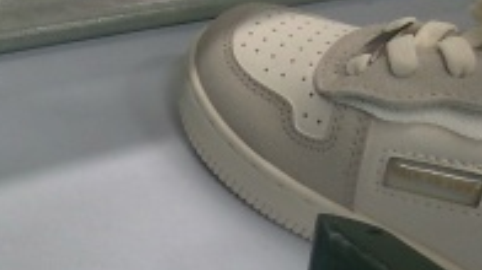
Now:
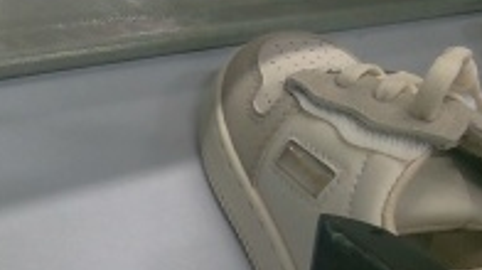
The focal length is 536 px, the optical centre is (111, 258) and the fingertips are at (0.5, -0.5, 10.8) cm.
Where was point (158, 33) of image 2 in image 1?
[148, 4]
